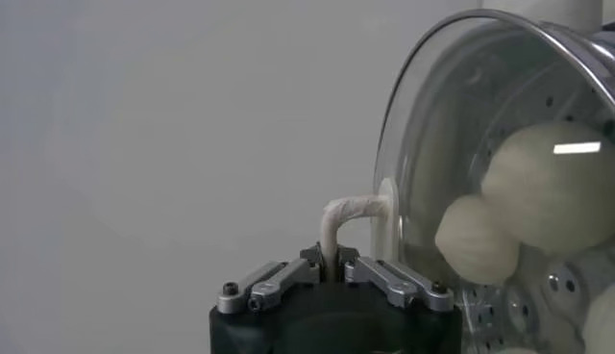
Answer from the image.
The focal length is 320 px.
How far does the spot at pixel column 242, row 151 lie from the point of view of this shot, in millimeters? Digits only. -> 534
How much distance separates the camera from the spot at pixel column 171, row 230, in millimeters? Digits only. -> 532
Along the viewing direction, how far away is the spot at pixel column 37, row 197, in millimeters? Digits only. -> 514
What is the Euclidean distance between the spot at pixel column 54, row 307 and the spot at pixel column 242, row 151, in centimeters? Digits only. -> 41.1
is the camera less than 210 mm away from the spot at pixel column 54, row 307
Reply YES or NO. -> NO.
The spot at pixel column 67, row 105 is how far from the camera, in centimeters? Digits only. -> 50.6
